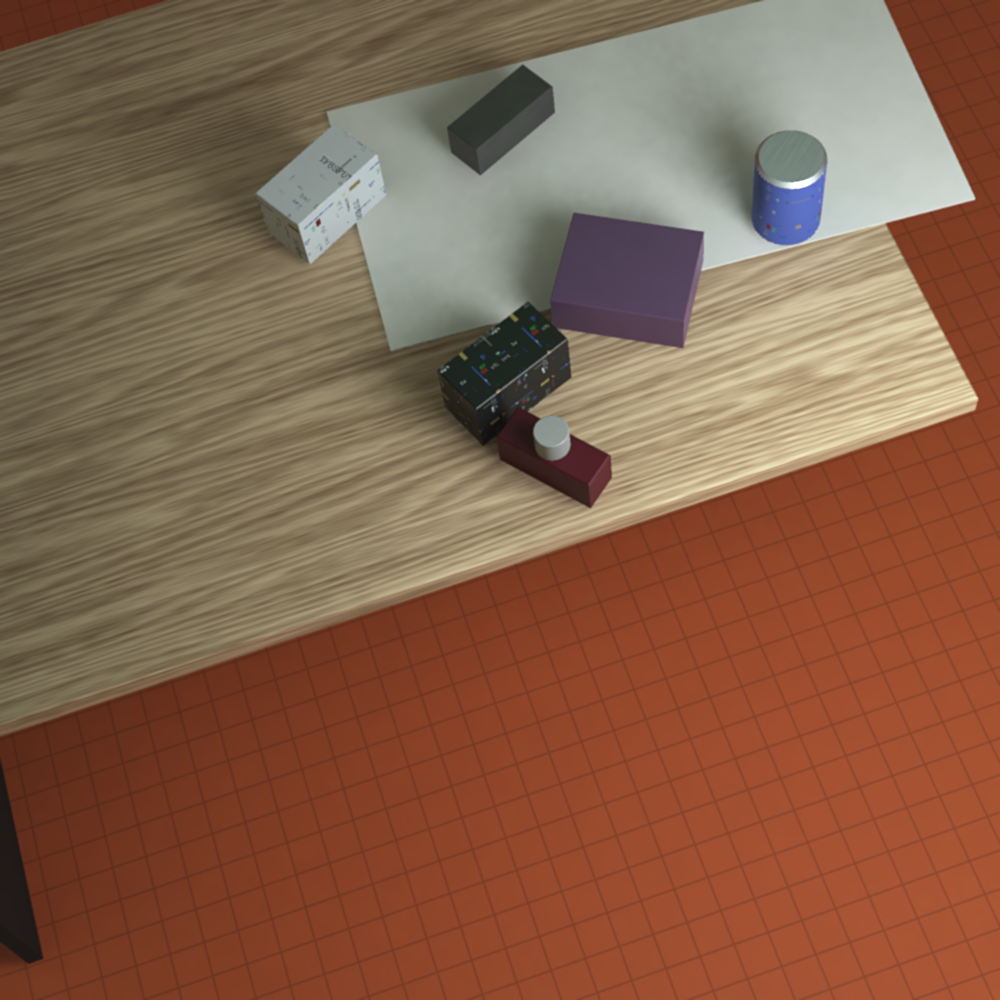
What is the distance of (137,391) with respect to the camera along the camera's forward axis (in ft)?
6.604

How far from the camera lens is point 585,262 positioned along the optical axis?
6.472 feet

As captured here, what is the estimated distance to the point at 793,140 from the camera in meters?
1.953

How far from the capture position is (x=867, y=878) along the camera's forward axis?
2.401 m

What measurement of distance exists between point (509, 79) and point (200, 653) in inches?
28.67

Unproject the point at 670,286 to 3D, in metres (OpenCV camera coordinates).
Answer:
(0.176, -0.220, 1.951)

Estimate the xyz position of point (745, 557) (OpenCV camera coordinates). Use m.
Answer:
(0.340, 0.080, 2.618)

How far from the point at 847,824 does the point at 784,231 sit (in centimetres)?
83.8

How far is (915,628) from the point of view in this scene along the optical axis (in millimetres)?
2549

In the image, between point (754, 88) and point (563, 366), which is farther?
point (754, 88)

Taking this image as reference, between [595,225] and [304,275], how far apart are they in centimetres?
32.5

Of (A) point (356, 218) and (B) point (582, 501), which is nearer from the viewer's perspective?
(B) point (582, 501)

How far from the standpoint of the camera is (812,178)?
1.931 m

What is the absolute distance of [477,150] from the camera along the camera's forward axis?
6.764ft

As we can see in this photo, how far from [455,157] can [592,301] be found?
0.930ft

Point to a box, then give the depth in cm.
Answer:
[505, 372], 189.6 cm

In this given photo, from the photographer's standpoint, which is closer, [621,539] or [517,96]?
[517,96]

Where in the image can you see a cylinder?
(551, 437)

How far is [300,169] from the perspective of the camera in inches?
80.06
